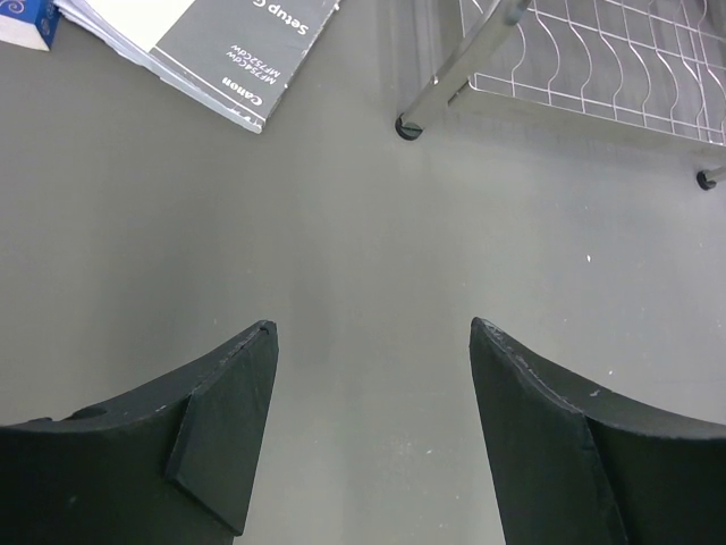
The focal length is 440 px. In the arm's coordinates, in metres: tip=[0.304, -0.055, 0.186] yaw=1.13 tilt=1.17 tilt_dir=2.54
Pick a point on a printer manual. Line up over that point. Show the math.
Printer manual: at (216, 45)
Where the gripper would land: (285, 364)
Offset right in the image ≈ -0.066 m
Offset up in the image ≈ 0.225 m
Image right, in the arm's axes = (cos(yaw), sin(yaw)) = (cos(1.13), sin(1.13)) = (0.427, 0.904)
Image up, in the arm's axes = (-sin(yaw), cos(yaw)) = (-0.904, 0.427)
Move = offset right × image right + offset up × image up = -0.066 × (0.427, 0.904) + 0.225 × (-0.904, 0.427) = (-0.232, 0.036) m
Target = tip + move = (0.304, -0.055) + (-0.232, 0.036) = (0.072, -0.019) m
Length of the move = √((-0.232)² + 0.036²) = 0.235 m
Lined up to begin with (within 0.02 m)? 0.235 ≥ 0.02, so no
